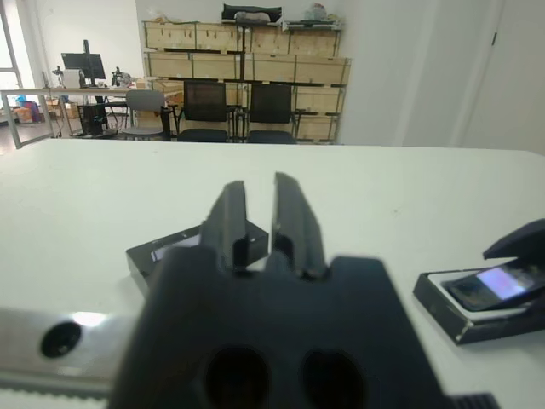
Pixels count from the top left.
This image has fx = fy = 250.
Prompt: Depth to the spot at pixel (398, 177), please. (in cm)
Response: 45.6 centimetres

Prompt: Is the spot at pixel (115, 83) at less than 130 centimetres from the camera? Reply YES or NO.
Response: NO

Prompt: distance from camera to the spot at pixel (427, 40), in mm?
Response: 1895 millimetres

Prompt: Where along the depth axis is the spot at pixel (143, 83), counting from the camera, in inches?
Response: 112.2 inches

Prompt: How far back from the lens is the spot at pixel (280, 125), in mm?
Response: 2477 millimetres

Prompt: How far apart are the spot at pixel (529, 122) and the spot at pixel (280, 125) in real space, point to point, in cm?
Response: 179.5 centimetres

